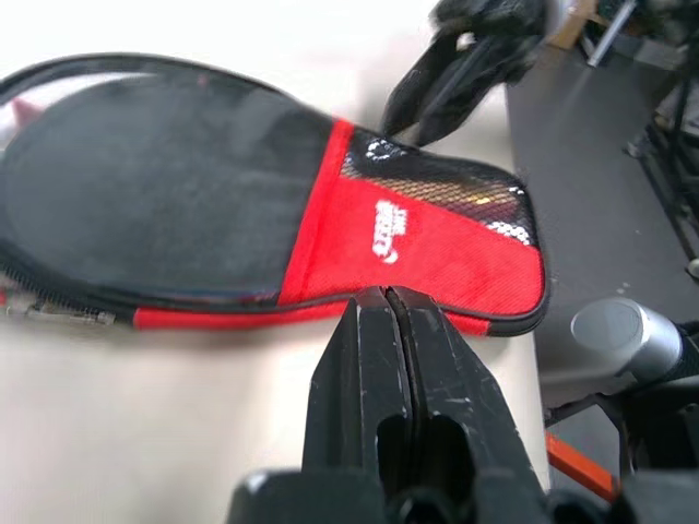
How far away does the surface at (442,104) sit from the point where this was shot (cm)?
22.6 cm

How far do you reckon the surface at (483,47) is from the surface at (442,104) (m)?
0.034 m

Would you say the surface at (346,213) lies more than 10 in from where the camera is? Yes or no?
no

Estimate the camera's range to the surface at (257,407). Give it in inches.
6.4 in

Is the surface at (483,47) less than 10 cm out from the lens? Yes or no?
no

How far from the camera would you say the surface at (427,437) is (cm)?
6.1 cm

